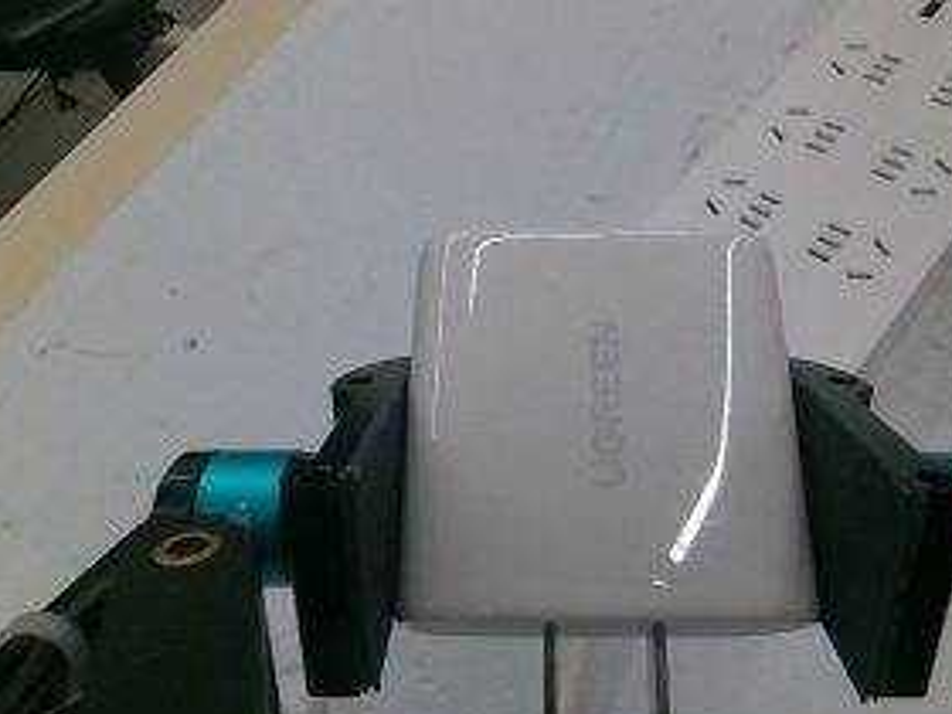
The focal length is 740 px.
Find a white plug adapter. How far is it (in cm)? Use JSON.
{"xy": [610, 518], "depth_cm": 9.1}
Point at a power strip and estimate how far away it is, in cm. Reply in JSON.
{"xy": [858, 161], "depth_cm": 25.2}
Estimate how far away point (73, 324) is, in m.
0.316
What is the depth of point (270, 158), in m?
0.350
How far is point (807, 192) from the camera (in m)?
0.249
